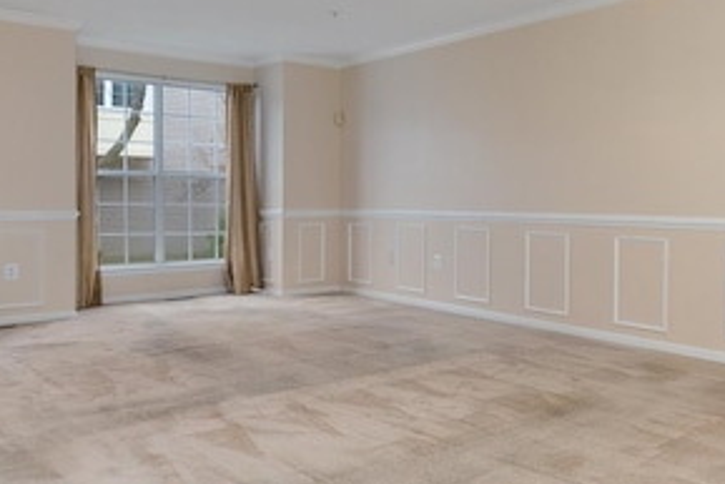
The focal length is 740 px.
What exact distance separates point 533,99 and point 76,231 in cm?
409

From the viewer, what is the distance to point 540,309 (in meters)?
5.75

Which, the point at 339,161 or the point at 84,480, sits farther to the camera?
the point at 339,161

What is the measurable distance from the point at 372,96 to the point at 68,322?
3.47 m

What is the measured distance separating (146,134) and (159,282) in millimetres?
1479

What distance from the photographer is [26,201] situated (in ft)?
20.6

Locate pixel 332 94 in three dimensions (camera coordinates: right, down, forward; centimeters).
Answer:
(-29, -160, 791)

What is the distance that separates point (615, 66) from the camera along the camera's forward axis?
5087 mm

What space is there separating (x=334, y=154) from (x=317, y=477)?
545cm

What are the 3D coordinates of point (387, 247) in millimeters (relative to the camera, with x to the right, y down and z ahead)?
(280, 34, 7442)

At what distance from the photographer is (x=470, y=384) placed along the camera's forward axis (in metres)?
4.11

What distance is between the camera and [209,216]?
314 inches

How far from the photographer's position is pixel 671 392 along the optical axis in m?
3.85

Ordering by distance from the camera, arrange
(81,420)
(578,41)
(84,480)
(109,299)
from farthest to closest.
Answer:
(109,299) → (578,41) → (81,420) → (84,480)

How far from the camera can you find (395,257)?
734cm

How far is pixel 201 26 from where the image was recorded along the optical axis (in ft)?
21.1

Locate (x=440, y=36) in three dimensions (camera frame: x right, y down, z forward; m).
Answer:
(0.72, -1.86, 6.53)

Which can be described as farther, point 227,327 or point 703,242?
point 227,327

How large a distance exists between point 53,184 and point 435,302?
3.40m

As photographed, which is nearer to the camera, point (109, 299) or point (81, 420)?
point (81, 420)

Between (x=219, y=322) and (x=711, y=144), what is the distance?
3982 mm

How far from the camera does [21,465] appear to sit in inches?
121

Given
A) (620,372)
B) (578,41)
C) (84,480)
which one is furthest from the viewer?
(578,41)
